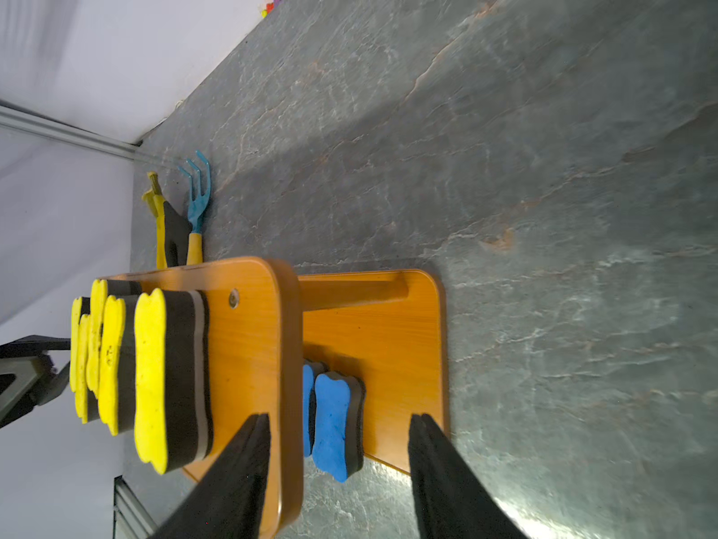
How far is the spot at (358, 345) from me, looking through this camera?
0.253 metres

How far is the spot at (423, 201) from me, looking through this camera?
0.233 metres

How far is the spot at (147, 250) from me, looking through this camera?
0.600 metres

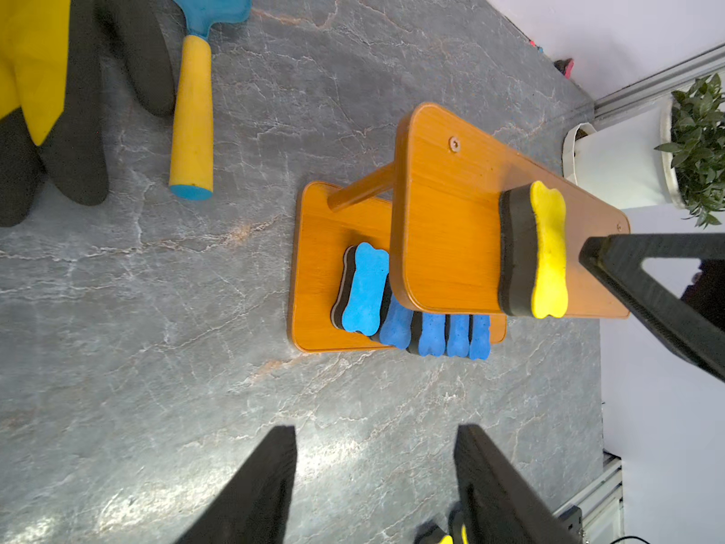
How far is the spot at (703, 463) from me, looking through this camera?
0.531 metres

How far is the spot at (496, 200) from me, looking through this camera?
0.173 metres

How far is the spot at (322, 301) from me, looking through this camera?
0.259 metres

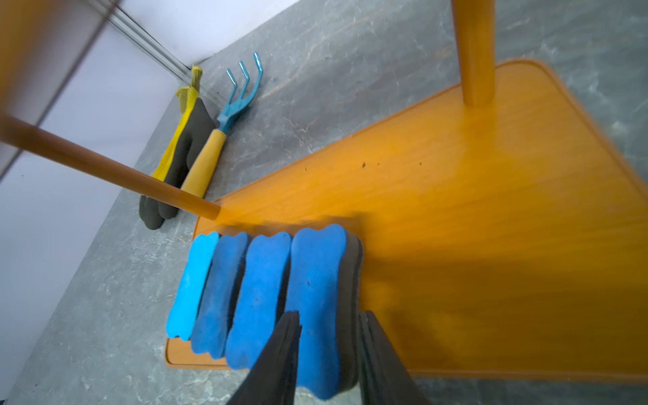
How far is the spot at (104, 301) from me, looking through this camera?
0.320 metres

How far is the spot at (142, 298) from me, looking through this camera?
0.265 metres

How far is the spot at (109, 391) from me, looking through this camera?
0.229 metres

